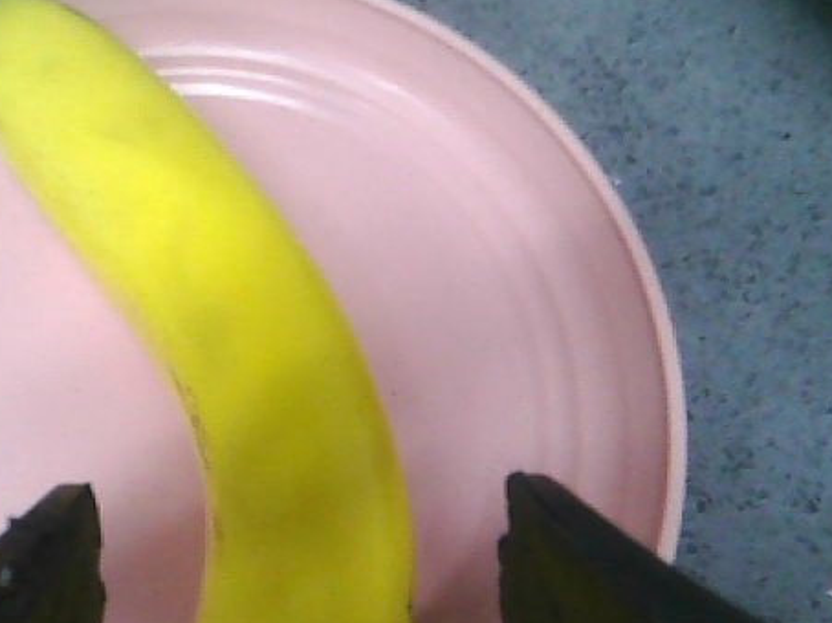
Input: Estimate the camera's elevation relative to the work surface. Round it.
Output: 8 in.
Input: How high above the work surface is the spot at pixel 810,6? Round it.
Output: 0 in.
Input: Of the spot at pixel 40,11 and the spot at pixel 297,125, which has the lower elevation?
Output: The spot at pixel 297,125.
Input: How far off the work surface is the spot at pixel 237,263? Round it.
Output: 2 in.
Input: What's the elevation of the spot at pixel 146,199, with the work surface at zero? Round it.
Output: 2 in.
